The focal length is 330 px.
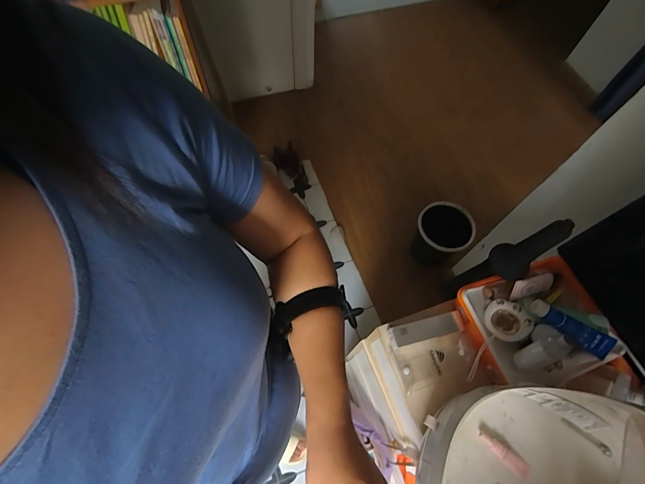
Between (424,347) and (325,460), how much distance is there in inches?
17.39

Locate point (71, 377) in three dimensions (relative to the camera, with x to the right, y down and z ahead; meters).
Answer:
(-0.117, 0.063, 0.152)

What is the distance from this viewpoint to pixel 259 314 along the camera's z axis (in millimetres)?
256

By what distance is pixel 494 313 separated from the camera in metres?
0.608

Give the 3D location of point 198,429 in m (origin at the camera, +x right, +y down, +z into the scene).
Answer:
(-0.082, 0.123, 0.214)

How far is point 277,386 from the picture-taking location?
0.396 meters

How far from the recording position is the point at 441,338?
2.189 feet

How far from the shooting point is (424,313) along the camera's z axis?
0.681 m

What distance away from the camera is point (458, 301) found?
0.665m

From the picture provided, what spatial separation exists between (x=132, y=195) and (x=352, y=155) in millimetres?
1782

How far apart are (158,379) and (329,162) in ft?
5.778

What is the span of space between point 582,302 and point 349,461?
0.626m

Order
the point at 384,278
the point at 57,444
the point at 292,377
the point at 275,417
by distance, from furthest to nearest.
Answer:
the point at 384,278, the point at 292,377, the point at 275,417, the point at 57,444

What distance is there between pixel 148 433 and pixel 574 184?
107.7 centimetres

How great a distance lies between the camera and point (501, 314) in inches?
23.77

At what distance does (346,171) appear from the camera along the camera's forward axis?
1.849 meters

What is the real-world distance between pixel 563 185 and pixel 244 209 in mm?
952

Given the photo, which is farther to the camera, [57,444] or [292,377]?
[292,377]

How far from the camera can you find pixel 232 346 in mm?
231

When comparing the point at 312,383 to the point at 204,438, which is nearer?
the point at 204,438

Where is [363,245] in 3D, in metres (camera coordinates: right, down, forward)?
(0.210, 0.016, 1.683)

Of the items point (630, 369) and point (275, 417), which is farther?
point (630, 369)

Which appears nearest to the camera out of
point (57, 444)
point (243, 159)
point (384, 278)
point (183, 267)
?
point (57, 444)
